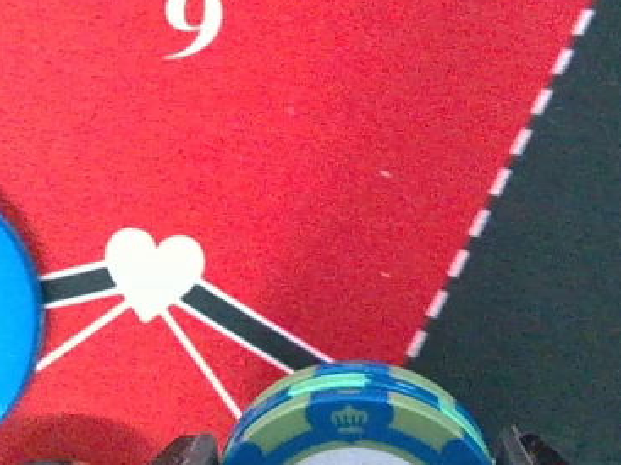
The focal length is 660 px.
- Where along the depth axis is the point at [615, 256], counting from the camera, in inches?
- 4.2in.
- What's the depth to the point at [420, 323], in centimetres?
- 11.0cm.
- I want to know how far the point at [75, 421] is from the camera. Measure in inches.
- 4.5in.
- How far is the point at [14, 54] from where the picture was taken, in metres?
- 0.117m.
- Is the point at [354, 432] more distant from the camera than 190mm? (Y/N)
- N.
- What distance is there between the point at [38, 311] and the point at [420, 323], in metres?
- 0.065m.
